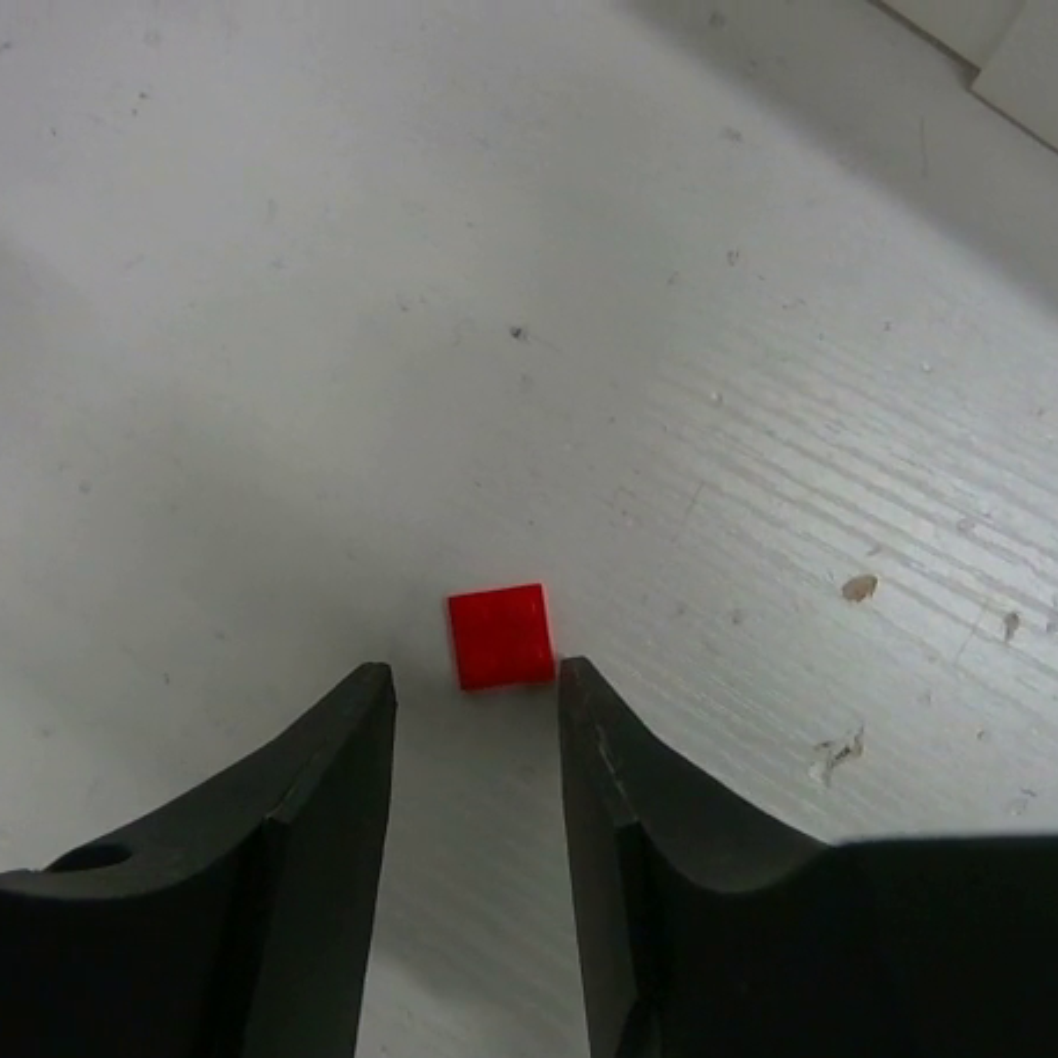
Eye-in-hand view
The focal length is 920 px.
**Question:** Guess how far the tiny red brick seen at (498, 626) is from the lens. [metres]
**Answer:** 0.153 metres

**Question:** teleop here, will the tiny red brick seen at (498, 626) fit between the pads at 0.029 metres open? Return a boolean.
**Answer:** True

